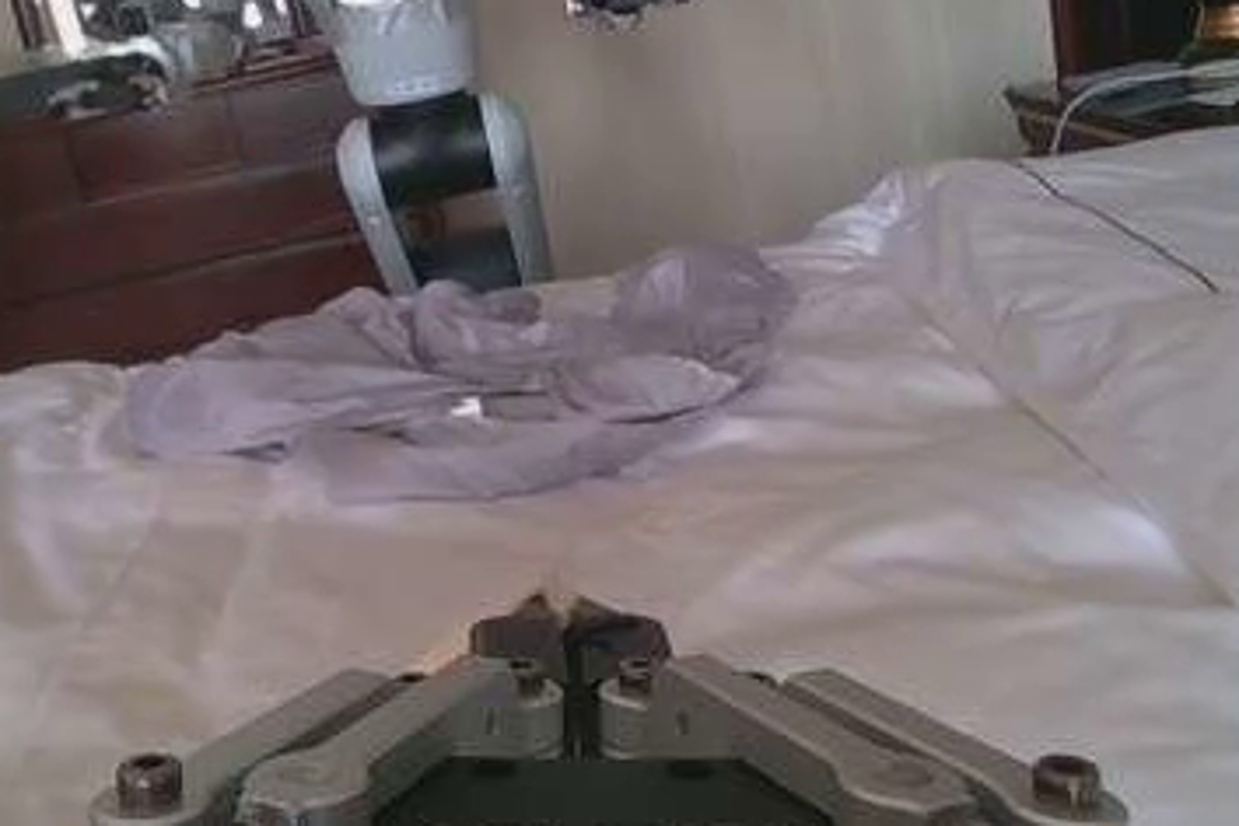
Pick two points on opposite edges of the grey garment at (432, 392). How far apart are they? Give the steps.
True span ≈ 56.9 cm
Edges: (135, 431), (766, 350)
Span in pixels = √((766 − 135)² + (431 − 350)²) = 636 px
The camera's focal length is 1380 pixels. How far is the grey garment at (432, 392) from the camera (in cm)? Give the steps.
Distance from the camera = focal length × true span / span in pixels = 1380 × 56.9 / 636 = 123.5 cm
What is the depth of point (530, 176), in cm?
205.7
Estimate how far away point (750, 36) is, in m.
3.44
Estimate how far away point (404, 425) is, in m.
1.06
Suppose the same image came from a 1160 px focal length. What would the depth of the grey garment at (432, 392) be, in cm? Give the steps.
Distance from the camera = focal length × true span / span in pixels = 1160 × 56.9 / 636 = 103.8 cm
